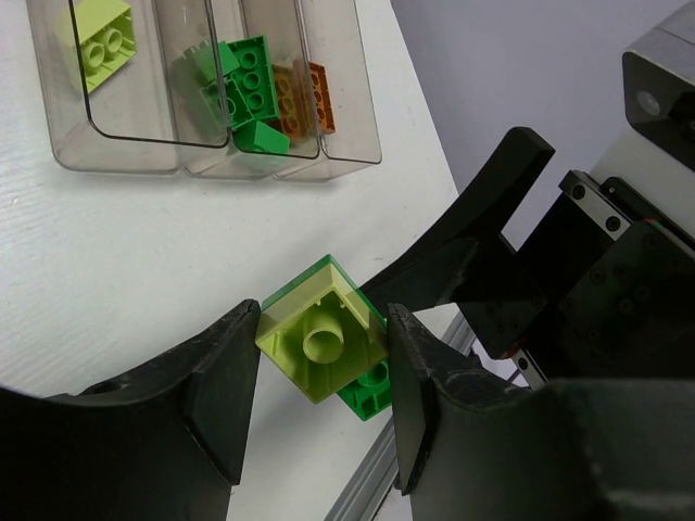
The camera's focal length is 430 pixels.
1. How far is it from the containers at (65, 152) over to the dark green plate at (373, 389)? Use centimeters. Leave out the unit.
20.6
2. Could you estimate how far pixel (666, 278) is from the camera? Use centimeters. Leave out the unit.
14.4
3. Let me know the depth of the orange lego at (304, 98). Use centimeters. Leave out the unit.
32.0
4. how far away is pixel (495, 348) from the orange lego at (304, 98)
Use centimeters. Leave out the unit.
22.4
